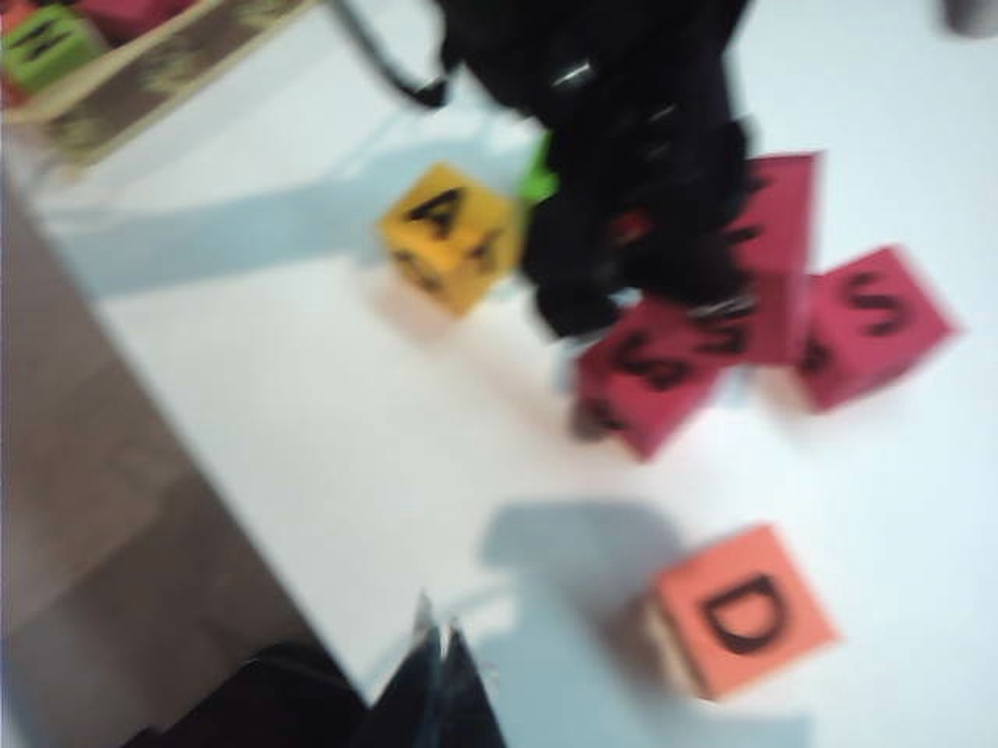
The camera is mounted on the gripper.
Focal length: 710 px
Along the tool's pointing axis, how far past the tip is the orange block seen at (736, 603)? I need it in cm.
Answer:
Still 12.5 cm.
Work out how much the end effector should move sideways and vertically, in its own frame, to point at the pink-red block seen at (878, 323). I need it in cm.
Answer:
The alignment correction needed for the pink-red block seen at (878, 323) in the gripper's own frame is 16.4 cm right and 6.0 cm down.
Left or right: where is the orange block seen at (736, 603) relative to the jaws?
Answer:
Easy: right.
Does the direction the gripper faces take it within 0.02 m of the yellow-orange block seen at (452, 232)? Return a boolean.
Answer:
False
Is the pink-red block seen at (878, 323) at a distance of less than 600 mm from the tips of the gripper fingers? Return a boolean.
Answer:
True
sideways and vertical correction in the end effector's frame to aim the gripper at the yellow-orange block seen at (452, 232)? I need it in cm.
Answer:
It's 2.4 cm left and 4.3 cm down in the gripper's frame.
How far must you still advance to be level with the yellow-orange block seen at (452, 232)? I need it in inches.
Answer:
Around 10.7 in to go.
